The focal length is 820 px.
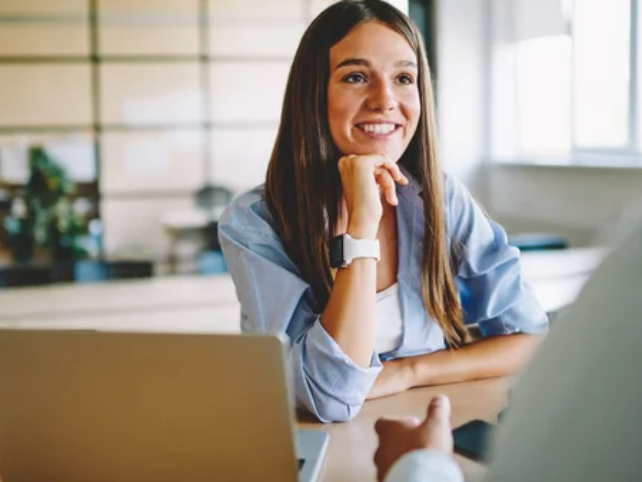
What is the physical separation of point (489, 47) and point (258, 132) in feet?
7.33

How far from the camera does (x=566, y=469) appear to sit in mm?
518

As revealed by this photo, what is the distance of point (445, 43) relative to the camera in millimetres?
7504

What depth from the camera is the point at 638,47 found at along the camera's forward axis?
17.6 ft

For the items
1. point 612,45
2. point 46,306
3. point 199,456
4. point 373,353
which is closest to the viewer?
point 199,456

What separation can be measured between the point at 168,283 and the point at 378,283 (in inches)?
86.3

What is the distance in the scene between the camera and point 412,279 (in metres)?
1.54

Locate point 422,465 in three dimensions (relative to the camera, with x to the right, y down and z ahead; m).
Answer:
(0.09, 0.21, 0.77)

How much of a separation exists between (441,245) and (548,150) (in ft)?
17.8

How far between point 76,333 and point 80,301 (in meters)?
2.51

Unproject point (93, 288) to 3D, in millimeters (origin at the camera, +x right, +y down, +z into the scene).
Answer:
(-976, 203, 3491)

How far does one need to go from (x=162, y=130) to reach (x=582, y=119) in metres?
3.53

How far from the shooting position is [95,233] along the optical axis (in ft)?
23.4

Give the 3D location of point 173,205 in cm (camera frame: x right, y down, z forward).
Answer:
(-133, -32, 734)

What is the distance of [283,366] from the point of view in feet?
2.48

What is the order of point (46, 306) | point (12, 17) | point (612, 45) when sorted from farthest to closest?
point (12, 17) → point (612, 45) → point (46, 306)

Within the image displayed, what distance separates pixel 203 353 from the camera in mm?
768

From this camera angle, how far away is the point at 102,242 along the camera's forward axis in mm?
7154

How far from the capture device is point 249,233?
1.44m

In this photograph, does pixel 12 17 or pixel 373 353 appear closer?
pixel 373 353

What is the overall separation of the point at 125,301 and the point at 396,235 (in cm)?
185

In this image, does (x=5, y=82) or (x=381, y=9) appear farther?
(x=5, y=82)

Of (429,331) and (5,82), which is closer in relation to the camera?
(429,331)
